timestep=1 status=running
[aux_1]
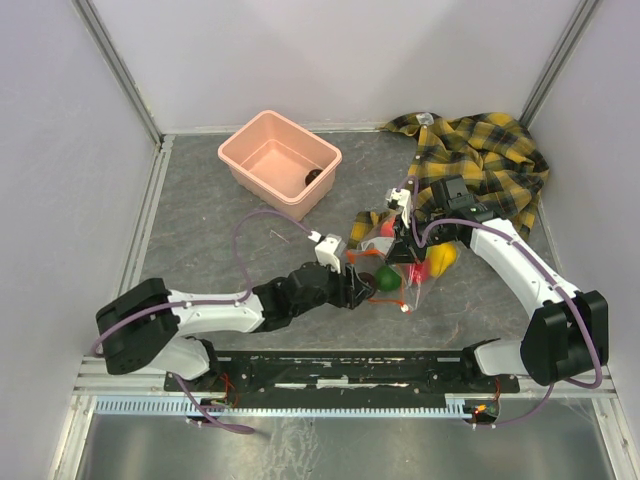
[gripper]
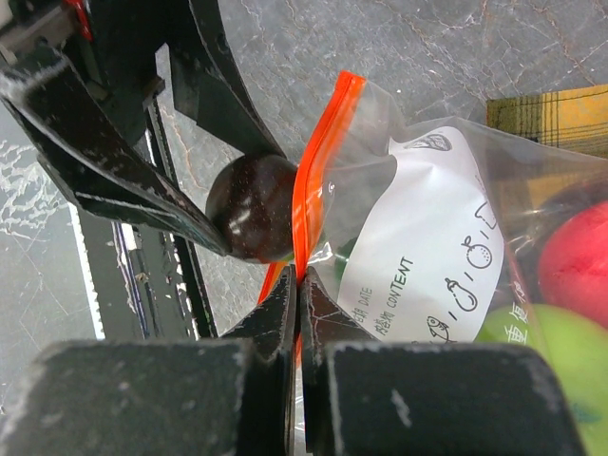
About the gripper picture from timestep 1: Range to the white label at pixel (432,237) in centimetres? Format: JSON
{"value_cm": 13.2}
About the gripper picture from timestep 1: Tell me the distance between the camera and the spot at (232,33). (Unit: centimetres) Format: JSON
{"value_cm": 34.2}
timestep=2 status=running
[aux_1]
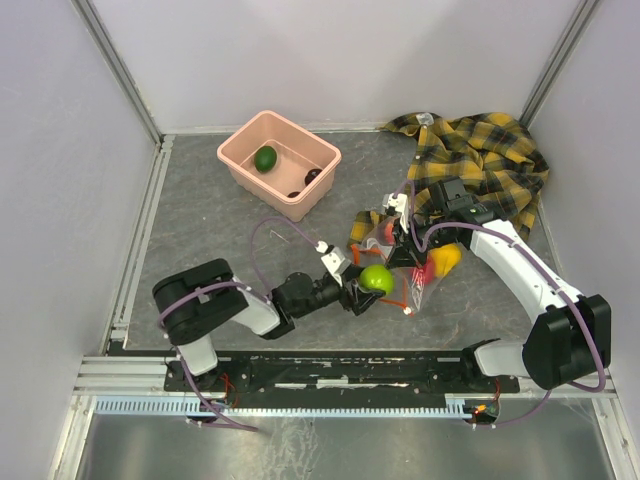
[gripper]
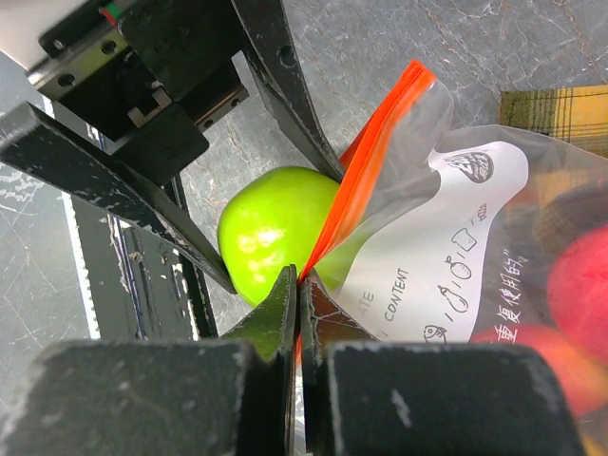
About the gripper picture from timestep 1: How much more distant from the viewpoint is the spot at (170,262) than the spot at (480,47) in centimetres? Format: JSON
{"value_cm": 9.5}
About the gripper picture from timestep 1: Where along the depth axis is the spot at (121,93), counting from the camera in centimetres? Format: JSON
{"value_cm": 17.1}
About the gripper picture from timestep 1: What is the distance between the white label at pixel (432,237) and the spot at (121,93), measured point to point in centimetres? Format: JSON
{"value_cm": 15.2}
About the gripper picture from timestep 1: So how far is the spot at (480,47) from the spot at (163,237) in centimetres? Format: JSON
{"value_cm": 31.4}
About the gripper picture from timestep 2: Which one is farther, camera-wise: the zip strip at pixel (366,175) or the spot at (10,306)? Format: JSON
{"value": "spot at (10,306)"}
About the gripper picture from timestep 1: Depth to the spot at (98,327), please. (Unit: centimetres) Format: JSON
{"value_cm": 38.8}
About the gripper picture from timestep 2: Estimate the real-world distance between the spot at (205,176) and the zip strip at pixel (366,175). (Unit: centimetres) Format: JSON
{"value_cm": 23.5}
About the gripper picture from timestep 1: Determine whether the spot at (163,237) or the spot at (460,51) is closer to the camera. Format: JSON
{"value": "spot at (460,51)"}
